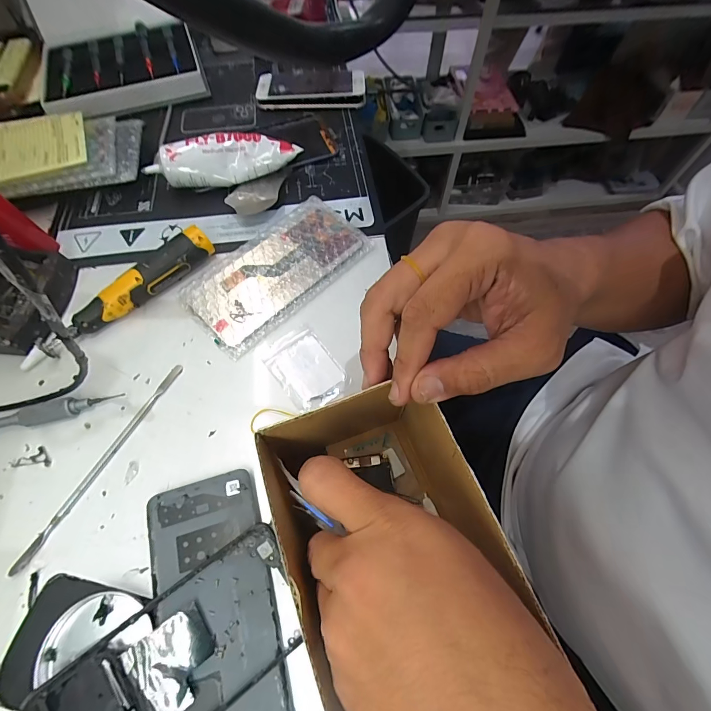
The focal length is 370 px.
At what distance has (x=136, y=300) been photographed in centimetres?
32.9

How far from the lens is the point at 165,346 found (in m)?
0.322

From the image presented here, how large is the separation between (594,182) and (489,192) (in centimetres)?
47.8

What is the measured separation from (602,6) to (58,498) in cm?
207.6

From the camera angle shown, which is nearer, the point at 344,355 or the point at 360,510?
the point at 360,510

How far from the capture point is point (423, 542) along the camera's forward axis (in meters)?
0.145

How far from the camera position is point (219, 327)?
32.1 cm

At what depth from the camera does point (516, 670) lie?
0.388ft

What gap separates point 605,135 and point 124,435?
174.1 centimetres

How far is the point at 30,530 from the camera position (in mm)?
256

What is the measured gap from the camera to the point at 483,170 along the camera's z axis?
1446mm

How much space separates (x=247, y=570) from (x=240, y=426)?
0.100 meters

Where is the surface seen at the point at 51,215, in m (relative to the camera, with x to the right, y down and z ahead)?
(-0.324, -0.149, 0.392)

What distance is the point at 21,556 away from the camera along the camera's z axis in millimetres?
248

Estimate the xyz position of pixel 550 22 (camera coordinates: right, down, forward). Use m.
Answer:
(0.697, -1.190, 1.311)

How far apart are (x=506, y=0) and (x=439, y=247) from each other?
1.393m

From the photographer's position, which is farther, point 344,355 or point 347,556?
point 344,355

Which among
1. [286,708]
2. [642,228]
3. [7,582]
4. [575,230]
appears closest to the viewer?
[286,708]

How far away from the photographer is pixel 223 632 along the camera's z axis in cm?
22.8

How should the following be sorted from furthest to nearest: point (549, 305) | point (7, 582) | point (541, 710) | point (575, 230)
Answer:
point (575, 230) > point (7, 582) > point (549, 305) > point (541, 710)

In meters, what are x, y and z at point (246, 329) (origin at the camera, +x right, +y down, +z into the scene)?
(-0.096, -0.023, 0.322)

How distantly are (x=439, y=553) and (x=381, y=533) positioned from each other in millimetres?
23

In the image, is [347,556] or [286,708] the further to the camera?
[286,708]
